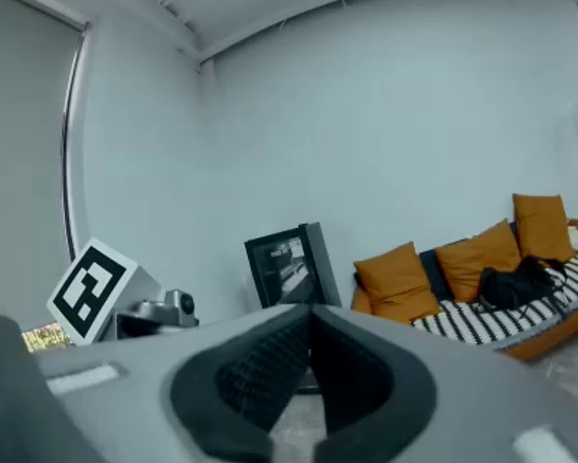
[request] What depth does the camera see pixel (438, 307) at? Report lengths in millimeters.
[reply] approx. 1050 millimeters
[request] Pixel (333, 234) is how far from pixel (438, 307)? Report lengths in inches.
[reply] approx. 31.8 inches
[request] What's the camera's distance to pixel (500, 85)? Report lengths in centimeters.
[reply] approx. 93.5 centimeters
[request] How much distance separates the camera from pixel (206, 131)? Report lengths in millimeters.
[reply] approx. 1669 millimeters
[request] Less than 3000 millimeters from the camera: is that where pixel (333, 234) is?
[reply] yes
